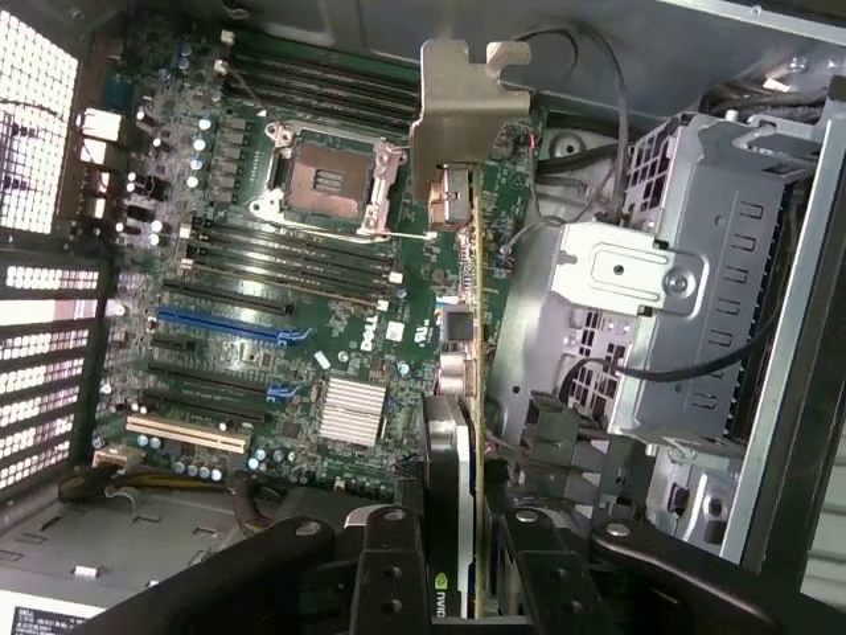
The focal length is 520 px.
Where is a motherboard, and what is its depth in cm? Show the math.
Pixel: (288, 310)
Opposite edges: (116, 238), (503, 304)
Apparent size = √((503 − 116)² + (304 − 238)²) = 393 px
True size ≈ 28.5 cm
Depth = focal length × true size ÷ apparent size = 520 × 28.5 ÷ 393 = 37.7 cm
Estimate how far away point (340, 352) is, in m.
0.38
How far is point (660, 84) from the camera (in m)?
0.32
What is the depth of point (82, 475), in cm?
32.0
